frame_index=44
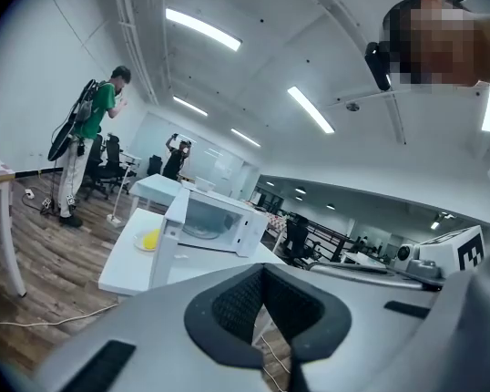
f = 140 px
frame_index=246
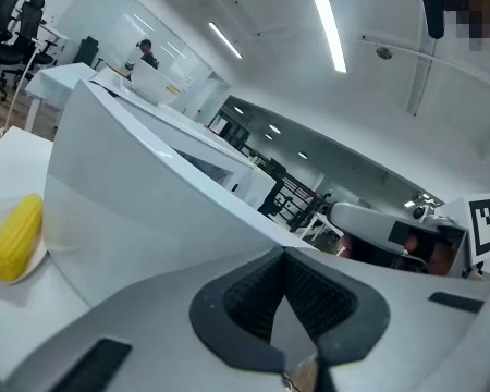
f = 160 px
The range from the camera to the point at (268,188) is 0.47 meters.
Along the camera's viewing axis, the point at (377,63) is 1.63 meters out.
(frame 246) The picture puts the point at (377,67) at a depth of 1.69 meters.
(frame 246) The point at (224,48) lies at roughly 4.11 meters from the camera.
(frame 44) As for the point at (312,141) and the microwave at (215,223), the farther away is the point at (312,141).
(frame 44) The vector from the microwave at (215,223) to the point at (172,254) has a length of 0.65 meters.
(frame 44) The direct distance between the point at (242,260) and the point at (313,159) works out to 4.11 meters.
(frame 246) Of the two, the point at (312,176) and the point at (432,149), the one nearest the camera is the point at (432,149).
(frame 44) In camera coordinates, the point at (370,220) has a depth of 3.40 meters.
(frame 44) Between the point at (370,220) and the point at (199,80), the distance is 7.36 meters.
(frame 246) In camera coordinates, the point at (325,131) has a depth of 3.00 meters.
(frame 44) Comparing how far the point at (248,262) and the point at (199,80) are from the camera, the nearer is the point at (248,262).
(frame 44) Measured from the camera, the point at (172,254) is 0.21 meters away.
